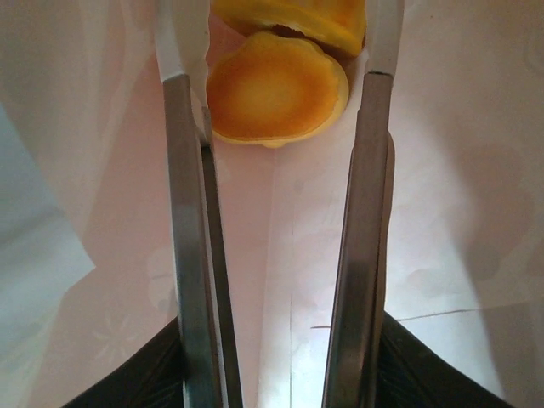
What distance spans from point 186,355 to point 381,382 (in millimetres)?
49

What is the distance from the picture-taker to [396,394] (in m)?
0.077

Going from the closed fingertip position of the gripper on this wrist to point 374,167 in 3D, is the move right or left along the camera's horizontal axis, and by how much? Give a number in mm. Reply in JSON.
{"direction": "right", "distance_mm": 24}

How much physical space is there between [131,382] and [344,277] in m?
0.050

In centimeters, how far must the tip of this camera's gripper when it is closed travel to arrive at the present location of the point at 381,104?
6.6

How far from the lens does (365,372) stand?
75mm

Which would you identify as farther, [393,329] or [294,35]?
[294,35]

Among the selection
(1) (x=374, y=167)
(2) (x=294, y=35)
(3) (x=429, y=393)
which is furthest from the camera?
(2) (x=294, y=35)

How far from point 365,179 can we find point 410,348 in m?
0.040

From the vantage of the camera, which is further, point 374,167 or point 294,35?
point 294,35

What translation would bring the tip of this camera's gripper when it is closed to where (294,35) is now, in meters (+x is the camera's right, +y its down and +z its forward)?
(0.010, -0.125, 0.083)

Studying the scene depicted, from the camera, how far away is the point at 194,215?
3.45 inches

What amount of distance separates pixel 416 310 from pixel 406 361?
135 millimetres

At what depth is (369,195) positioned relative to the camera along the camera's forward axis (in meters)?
0.083

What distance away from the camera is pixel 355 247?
81 millimetres

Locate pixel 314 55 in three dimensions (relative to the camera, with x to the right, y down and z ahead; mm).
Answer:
(22, -81, 176)

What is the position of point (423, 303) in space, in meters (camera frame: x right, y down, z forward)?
(0.085, 0.054, 0.187)

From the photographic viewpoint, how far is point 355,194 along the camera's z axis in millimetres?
84

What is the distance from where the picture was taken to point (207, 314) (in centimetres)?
8.0

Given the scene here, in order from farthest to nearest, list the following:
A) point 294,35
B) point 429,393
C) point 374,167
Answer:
point 294,35 → point 374,167 → point 429,393

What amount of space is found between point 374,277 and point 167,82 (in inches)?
3.17

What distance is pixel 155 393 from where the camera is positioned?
6.8cm

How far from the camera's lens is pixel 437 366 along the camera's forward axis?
0.064 m

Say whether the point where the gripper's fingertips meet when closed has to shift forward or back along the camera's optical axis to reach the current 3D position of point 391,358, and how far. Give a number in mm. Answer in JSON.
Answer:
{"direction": "back", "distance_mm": 19}

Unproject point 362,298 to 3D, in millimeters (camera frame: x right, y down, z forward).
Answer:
(21, 21, 77)

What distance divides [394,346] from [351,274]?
18 millimetres
